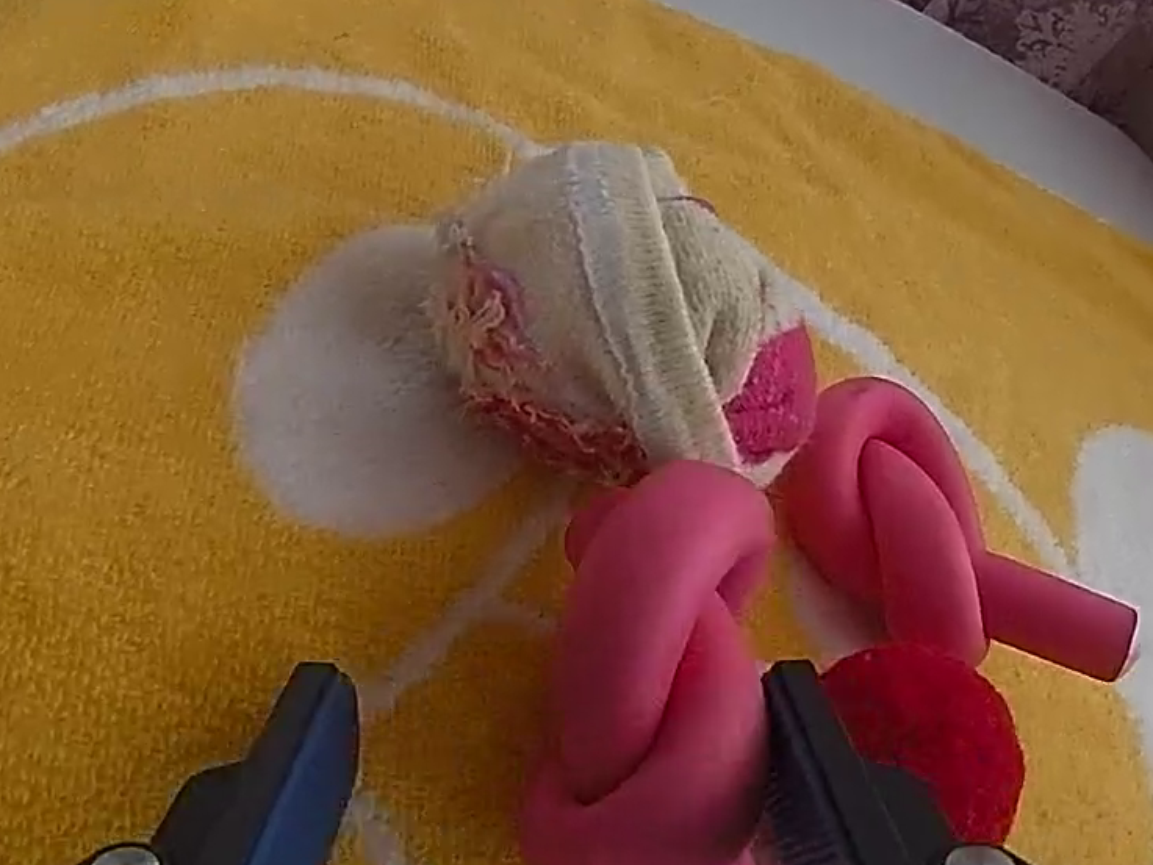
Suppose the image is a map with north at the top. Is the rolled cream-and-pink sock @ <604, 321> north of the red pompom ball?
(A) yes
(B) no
(A)
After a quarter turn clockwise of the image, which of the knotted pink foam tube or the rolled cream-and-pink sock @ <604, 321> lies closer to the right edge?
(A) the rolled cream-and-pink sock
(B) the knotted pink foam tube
(A)
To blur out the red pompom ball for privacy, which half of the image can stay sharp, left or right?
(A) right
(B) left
(B)
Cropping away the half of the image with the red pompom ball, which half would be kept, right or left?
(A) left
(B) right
(A)
